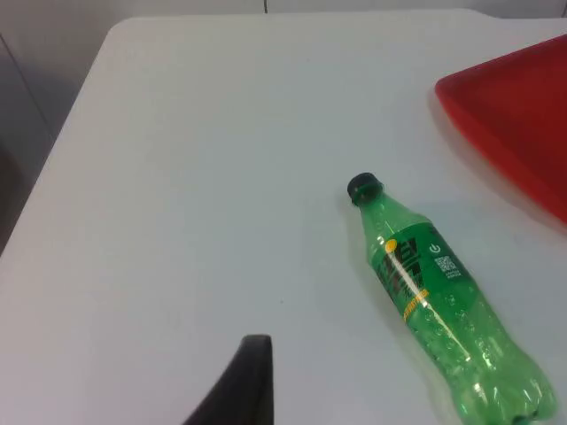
breadth of the black cap: 2.8 centimeters
the red tray vs the bottle closest: the bottle
depth at the black cap: 48.0 centimeters
